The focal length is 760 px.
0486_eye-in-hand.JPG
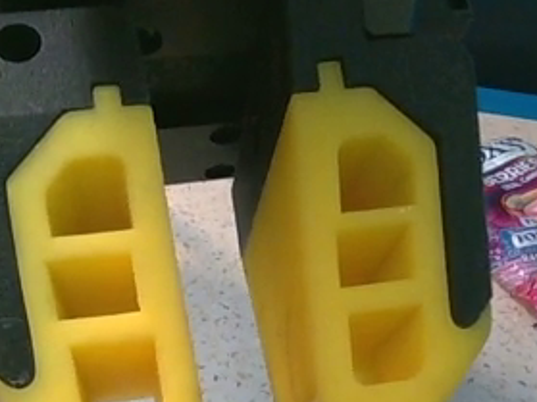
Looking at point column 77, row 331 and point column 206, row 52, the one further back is point column 206, row 52.
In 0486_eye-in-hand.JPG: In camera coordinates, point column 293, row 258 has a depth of 0.106m.
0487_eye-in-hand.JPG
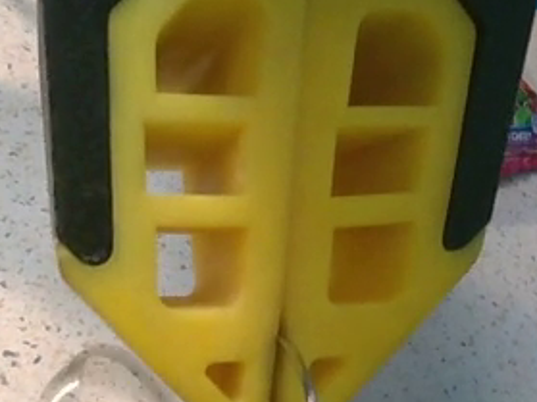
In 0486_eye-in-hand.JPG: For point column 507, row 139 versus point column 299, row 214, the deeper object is point column 507, row 139.
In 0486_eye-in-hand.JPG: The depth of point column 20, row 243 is 0.093m.
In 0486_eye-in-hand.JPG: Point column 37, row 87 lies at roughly 0.098m from the camera.
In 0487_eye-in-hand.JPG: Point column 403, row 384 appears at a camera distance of 0.333m.
